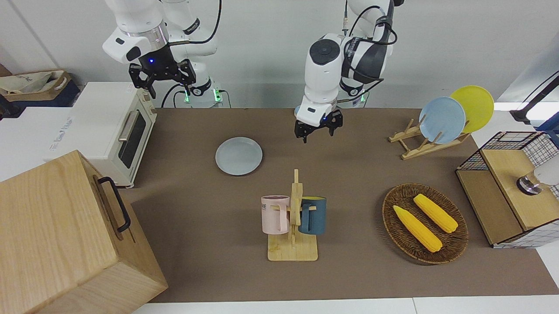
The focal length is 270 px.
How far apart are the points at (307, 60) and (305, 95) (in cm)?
10.9
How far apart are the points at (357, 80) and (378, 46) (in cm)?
9.1
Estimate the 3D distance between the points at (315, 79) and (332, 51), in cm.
7.1
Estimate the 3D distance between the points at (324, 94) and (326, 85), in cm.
3.4
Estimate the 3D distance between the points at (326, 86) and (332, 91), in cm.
4.0
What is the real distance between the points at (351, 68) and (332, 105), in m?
0.107
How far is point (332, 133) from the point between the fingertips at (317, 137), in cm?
5.3
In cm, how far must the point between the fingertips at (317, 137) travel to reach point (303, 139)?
5.6
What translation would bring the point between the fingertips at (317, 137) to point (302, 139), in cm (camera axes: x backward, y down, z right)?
2.6, 0.9, -5.3
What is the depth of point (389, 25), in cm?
68.3
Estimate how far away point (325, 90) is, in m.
0.661
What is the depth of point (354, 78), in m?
0.681
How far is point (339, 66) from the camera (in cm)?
62.3
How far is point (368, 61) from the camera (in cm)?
63.5
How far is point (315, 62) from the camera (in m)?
0.607
